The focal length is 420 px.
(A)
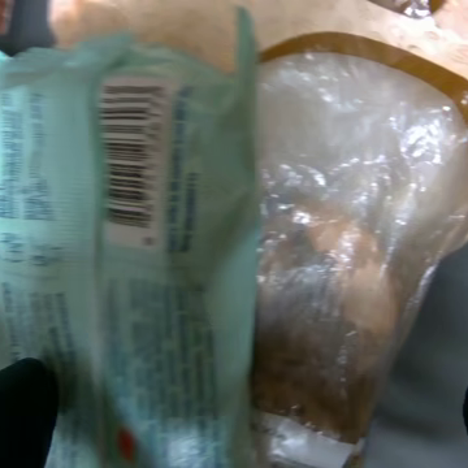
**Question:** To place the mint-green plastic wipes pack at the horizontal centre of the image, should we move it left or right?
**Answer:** right

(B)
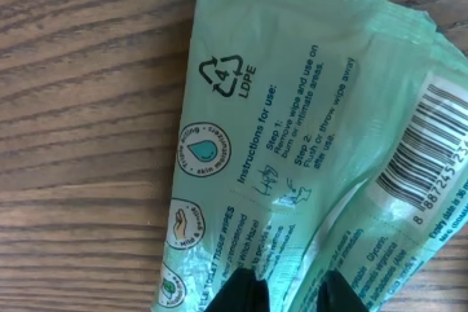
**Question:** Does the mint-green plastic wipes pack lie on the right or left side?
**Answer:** right

